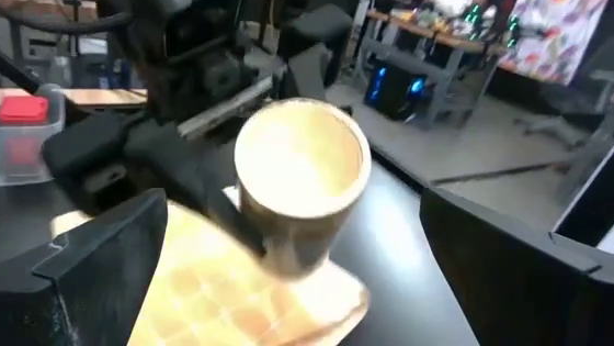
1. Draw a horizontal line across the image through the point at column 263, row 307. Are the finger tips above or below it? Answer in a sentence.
In the image, the finger tips are above the point at column 263, row 307.
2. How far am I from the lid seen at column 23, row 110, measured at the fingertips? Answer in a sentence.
Measured from the fingertips, the lid seen at column 23, row 110 is 44.4 centimeters away.
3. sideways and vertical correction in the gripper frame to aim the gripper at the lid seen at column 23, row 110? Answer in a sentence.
To center the lid seen at column 23, row 110 on the tool axis, the gripper moves 30.5 centimeters left and 5.4 centimeters down.
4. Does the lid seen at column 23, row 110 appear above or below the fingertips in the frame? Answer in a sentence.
The lid seen at column 23, row 110 appears above the fingertips in the frame.
